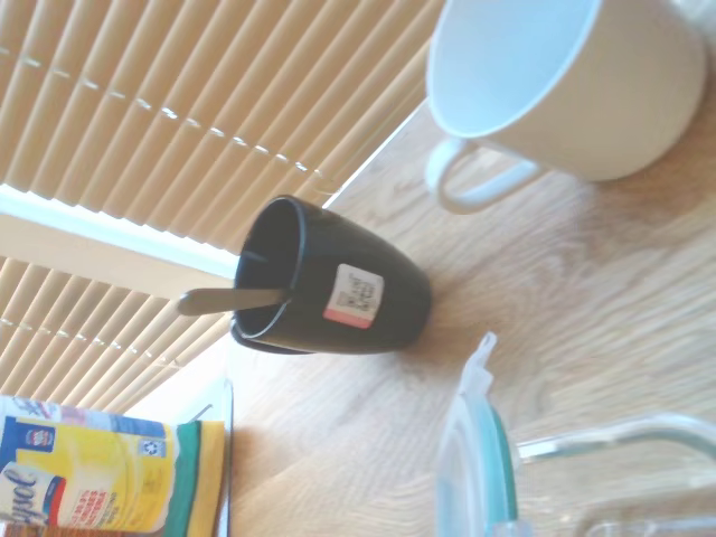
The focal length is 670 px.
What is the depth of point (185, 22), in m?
0.487
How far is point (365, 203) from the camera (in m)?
0.502
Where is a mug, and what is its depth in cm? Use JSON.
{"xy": [356, 295], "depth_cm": 36.3}
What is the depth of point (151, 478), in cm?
61.2
